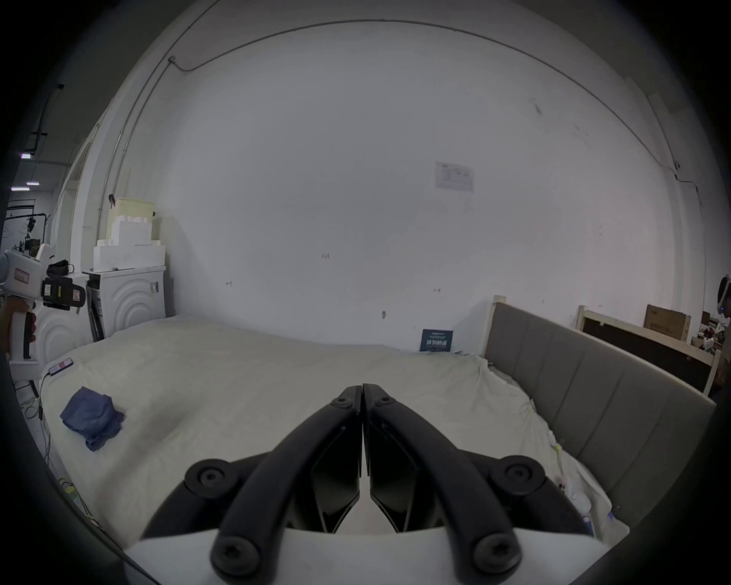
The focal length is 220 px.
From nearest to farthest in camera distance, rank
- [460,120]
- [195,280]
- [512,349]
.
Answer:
1. [512,349]
2. [460,120]
3. [195,280]

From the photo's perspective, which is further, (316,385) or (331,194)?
(331,194)

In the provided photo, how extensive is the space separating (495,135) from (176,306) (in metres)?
2.58

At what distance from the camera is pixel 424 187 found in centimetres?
105.2

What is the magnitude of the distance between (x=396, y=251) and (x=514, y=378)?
2.701 feet

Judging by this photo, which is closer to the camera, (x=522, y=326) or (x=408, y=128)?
(x=522, y=326)

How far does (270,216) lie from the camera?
113.4 cm

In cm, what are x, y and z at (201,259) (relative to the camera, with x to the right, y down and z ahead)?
(-113.3, -22.9, 120.5)

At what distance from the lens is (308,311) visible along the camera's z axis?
1185mm

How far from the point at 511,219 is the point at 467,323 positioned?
0.67m

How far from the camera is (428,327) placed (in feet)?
3.77

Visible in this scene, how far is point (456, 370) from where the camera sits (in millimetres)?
867

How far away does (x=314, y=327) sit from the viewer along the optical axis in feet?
3.92

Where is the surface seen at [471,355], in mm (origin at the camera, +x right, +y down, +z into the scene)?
(563, 331, 1033)

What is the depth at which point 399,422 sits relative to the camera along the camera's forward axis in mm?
69

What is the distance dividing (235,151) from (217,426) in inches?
61.34

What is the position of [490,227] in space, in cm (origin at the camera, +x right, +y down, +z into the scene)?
(70.0, -36.6, 105.3)

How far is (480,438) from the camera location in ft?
1.47

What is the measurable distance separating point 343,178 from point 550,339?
3.942 feet

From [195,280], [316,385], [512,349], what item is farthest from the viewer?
[195,280]

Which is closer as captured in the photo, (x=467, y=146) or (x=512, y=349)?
(x=512, y=349)

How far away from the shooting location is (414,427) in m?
0.07

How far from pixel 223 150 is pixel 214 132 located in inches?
10.13
